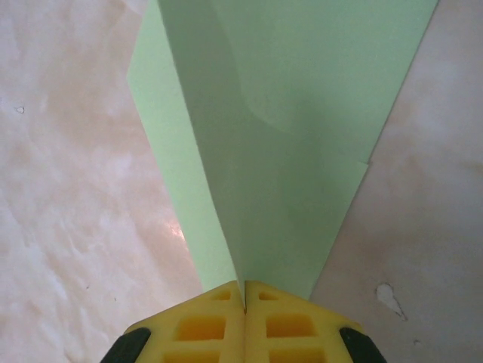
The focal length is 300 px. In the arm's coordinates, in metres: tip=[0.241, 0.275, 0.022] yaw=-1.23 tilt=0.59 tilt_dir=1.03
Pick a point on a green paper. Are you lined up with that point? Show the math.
Green paper: at (266, 139)
Where the gripper would land: (256, 285)
Error right in the picture: about 0.004 m
Error up in the picture: about 0.050 m
Picture right, in the arm's axes = (cos(yaw), sin(yaw)) = (cos(-1.23), sin(-1.23)) = (0.334, -0.942)
Picture up, in the arm's axes = (-sin(yaw), cos(yaw)) = (0.942, 0.334)
Move = error right * picture right + error up * picture up = 0.004 * (0.334, -0.942) + 0.050 * (0.942, 0.334) = (0.048, 0.013) m
Target = tip + move = (0.241, 0.275) + (0.048, 0.013) = (0.289, 0.288) m
Distance to move = sqrt(0.048^2 + 0.013^2) = 0.050 m
Lined up (within 0.02 m)? 0.050 >= 0.02, so no
